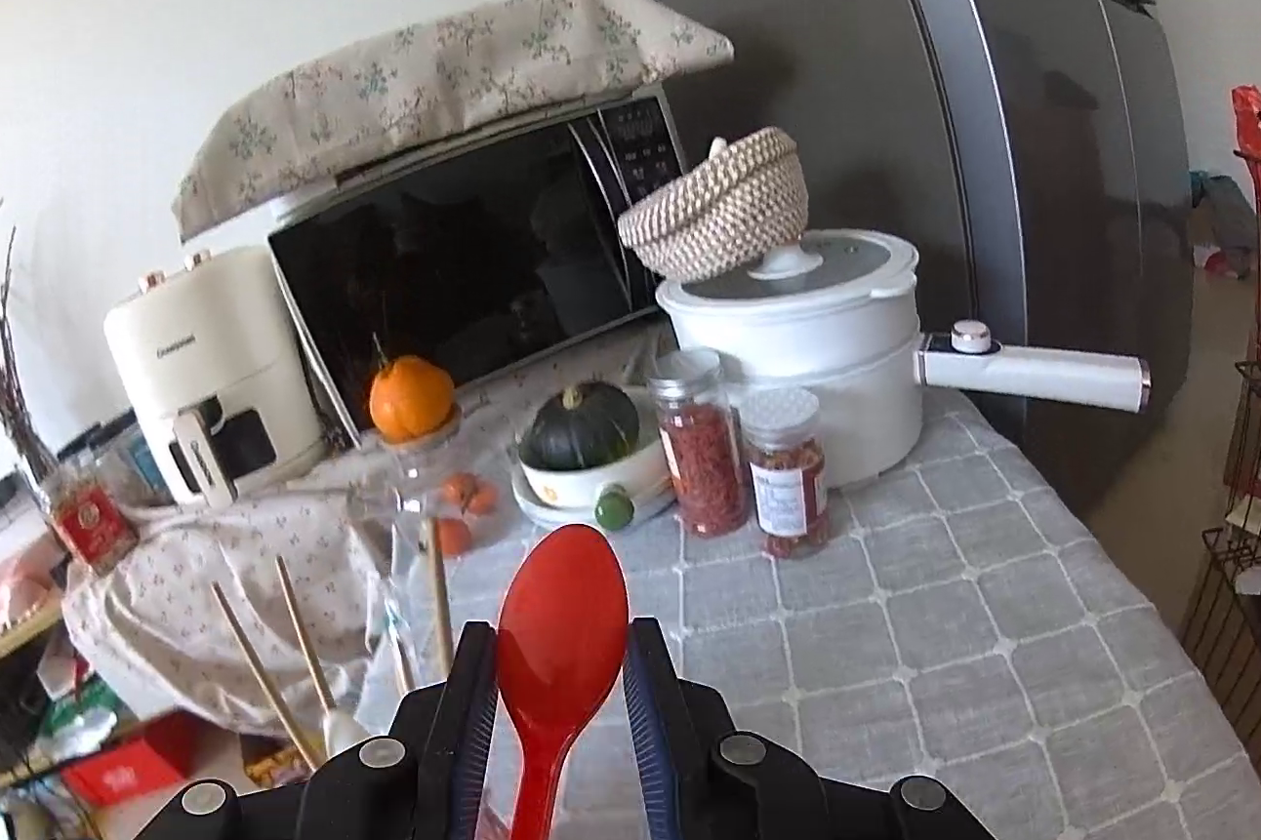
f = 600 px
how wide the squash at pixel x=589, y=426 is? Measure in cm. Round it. About 10 cm.
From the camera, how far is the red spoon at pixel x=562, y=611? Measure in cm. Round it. It's roughly 12 cm from the lens.
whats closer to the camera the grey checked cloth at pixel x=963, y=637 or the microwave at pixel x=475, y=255 Pretty sure it's the grey checked cloth.
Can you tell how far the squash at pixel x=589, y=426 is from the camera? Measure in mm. It's about 519 mm away.
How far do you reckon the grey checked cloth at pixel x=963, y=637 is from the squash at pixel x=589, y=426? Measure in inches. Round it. Roughly 14 in.
